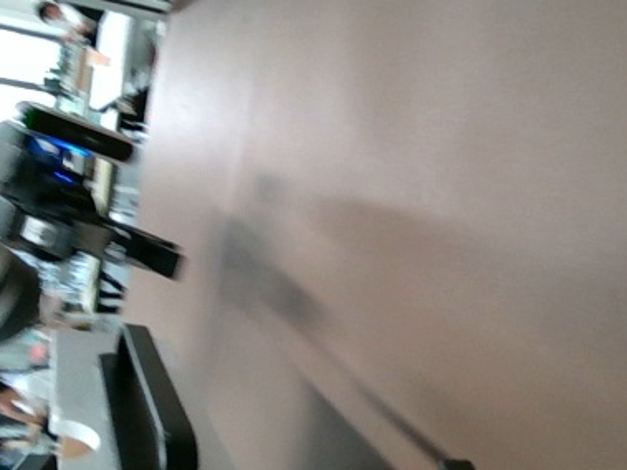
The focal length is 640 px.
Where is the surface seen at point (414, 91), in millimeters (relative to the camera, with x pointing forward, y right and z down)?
(393, 61, -87)

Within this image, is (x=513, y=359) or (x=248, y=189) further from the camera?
(x=248, y=189)

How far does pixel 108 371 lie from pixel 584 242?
0.261 meters

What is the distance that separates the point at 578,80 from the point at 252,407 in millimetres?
424

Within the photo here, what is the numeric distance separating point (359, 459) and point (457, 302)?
0.135 m

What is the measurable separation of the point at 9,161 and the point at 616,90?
17.53 inches

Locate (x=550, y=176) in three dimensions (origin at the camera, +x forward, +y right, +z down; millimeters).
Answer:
(281, 103, -26)

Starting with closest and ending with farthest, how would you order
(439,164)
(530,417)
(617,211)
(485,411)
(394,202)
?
(617,211) < (530,417) < (485,411) < (439,164) < (394,202)

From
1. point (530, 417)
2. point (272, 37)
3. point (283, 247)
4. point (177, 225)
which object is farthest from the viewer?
point (177, 225)

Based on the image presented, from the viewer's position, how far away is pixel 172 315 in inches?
37.40

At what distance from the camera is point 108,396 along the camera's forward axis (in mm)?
343

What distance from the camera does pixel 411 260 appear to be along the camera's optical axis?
375 millimetres

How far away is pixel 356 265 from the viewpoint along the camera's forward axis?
0.435 m

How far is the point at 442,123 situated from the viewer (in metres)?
0.361

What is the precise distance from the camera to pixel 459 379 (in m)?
0.321

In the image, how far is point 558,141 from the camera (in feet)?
0.913

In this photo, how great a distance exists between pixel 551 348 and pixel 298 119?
1.150 ft

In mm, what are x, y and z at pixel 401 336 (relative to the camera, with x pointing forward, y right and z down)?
(375, 51, 59)

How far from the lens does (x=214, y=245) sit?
780 millimetres

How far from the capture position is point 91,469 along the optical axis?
0.306 metres

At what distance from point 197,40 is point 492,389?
86.8 cm

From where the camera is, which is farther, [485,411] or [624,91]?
[485,411]

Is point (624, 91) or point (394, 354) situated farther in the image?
point (394, 354)
